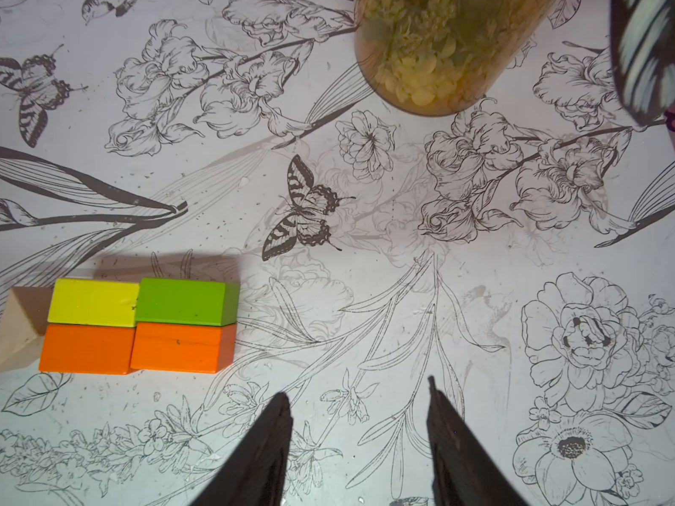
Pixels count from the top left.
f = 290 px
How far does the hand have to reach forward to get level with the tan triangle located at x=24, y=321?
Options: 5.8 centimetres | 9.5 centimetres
9.5 centimetres

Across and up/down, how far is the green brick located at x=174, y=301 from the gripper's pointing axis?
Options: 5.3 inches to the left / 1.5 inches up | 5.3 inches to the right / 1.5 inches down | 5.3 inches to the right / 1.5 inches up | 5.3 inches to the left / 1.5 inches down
5.3 inches to the left / 1.5 inches down

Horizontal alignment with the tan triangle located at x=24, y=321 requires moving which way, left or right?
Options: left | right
left

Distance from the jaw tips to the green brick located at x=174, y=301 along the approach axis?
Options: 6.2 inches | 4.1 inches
4.1 inches

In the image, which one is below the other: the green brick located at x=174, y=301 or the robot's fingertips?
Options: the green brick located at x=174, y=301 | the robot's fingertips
the robot's fingertips

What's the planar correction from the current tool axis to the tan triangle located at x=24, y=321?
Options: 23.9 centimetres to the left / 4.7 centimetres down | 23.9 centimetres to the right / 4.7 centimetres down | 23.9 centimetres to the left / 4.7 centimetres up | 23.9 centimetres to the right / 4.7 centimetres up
23.9 centimetres to the left / 4.7 centimetres down

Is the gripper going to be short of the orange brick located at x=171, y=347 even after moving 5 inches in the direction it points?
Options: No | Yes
No

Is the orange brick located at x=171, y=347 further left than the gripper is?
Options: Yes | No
Yes

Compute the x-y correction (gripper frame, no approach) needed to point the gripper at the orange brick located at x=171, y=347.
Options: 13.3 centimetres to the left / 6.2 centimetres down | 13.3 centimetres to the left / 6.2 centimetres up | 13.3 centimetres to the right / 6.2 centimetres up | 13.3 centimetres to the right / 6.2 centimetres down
13.3 centimetres to the left / 6.2 centimetres down

